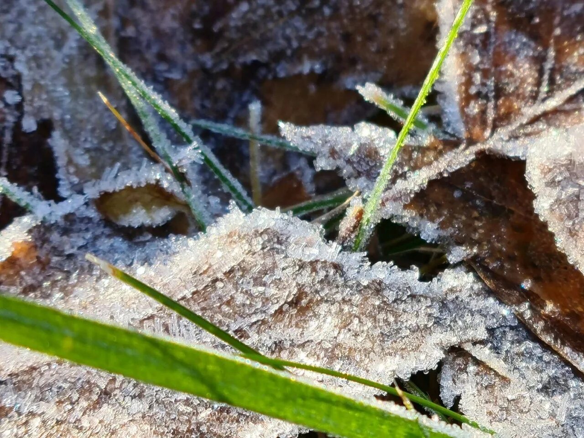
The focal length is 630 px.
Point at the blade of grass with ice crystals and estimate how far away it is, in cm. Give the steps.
Location: (168, 158)
Edge pixels: (125, 83), (206, 228)
Span in the image = √((206 - 125)² + (228 - 83)²) = 166 px
True span ≈ 2.1 cm
Distance = focal length · true span / span in the image = 630 · 2.1 / 166 = 8.0 cm
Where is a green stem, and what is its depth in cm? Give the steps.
Location: (247, 135)
Edge pixels: (191, 121), (315, 154)
Span in the image = √((315 - 191)² + (154 - 121)²) = 128 px
True span ≈ 1.7 cm
Distance = focal length · true span / span in the image = 630 · 1.7 / 128 = 8.4 cm
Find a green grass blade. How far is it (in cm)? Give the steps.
Location: (173, 305)
Edge pixels: (87, 254), (260, 354)
Span in the image = √((260 - 87)² + (354 - 254)²) = 200 px
True span ≈ 2.0 cm
Distance = focal length · true span / span in the image = 630 · 2.0 / 200 = 6.3 cm
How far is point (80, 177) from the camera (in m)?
0.081
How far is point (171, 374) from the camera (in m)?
0.056
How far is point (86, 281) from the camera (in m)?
0.070
